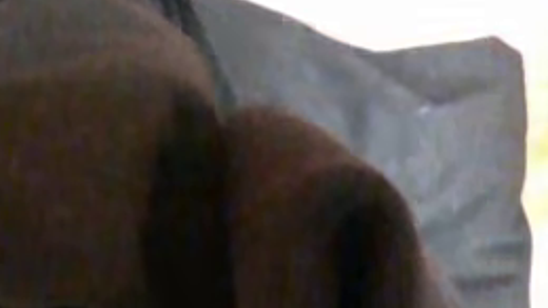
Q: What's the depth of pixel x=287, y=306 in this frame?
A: It's roughly 6.7 cm from the lens.
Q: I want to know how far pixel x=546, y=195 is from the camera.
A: It's 28.1 cm away.
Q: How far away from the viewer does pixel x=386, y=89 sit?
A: It's 26.0 cm away.
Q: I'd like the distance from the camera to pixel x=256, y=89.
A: Somewhere near 24.7 cm.
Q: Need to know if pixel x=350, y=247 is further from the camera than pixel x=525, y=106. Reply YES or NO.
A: NO
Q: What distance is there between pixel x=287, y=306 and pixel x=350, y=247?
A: Estimated: 0.9 cm.
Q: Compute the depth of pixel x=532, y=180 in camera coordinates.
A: I'd estimate 27.9 cm.
